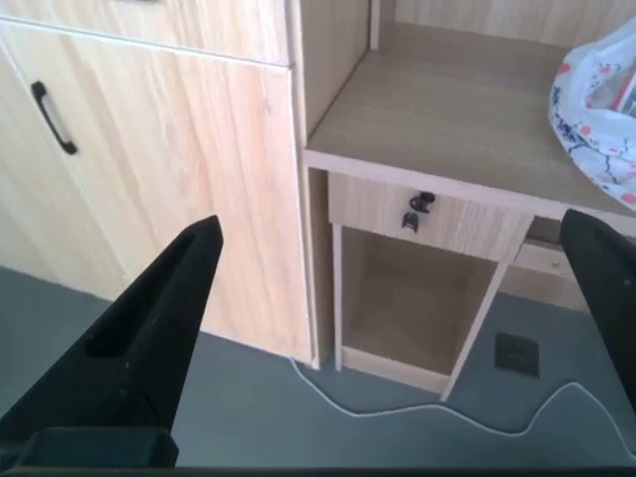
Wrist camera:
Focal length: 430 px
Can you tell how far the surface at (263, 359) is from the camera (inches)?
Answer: 42.3 inches
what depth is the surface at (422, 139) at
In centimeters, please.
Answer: 58.8 centimeters
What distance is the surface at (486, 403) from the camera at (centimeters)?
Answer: 98.3 centimeters
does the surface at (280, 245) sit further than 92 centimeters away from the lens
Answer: No
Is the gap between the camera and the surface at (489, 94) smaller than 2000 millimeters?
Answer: Yes
